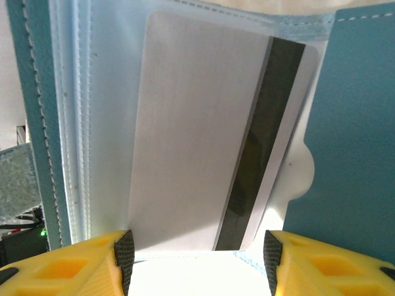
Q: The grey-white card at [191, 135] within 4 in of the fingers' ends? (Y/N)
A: Y.
